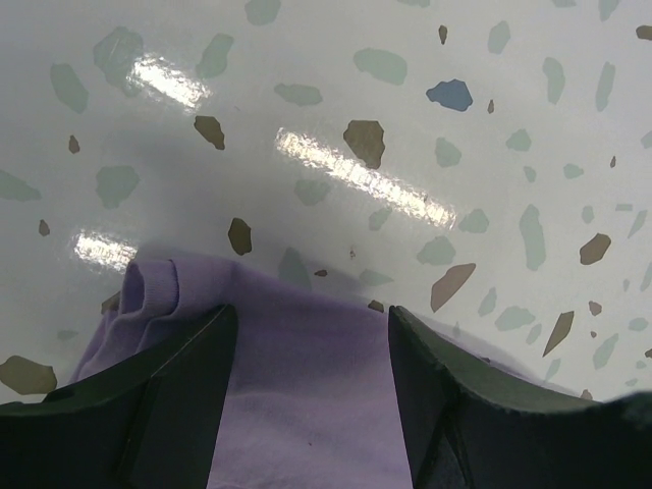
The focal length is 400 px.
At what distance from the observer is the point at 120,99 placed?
0.124 m

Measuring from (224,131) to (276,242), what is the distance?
4.3 cm

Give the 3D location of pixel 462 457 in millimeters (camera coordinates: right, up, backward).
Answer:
(23, -37, -70)

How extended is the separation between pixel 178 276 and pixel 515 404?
0.114 m

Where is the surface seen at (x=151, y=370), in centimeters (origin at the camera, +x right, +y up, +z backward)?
(-4.0, -2.7, -8.6)

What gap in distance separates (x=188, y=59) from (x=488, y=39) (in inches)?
4.33

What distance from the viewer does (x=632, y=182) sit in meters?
0.188

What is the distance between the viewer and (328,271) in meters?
0.158

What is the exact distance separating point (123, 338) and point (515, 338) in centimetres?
17.4

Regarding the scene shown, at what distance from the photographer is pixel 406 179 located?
0.157m

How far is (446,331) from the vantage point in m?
0.182

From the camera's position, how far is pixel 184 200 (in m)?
0.137

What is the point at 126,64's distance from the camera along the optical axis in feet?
0.400

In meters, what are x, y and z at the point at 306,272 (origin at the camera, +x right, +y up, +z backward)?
(-0.010, -0.010, -0.156)

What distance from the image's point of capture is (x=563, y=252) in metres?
0.188

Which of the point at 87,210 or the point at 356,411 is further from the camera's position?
the point at 356,411

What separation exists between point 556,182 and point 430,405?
0.133m

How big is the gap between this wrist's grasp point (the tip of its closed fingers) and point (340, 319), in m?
0.020

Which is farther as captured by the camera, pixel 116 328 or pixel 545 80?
pixel 545 80

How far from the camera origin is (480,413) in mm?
62

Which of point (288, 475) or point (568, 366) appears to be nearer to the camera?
point (288, 475)

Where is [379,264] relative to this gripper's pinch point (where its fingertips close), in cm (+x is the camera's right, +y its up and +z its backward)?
(2.7, 1.8, -1.5)

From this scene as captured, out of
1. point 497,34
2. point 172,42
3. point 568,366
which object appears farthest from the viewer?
point 568,366

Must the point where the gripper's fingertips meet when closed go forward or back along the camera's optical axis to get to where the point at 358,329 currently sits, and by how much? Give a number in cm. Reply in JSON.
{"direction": "forward", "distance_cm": 1.9}

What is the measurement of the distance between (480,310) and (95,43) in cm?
17.9

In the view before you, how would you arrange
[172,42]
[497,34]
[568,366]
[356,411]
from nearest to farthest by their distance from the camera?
1. [172,42]
2. [497,34]
3. [356,411]
4. [568,366]

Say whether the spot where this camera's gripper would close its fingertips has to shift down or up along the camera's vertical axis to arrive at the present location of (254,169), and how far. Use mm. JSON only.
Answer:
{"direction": "up", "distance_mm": 52}
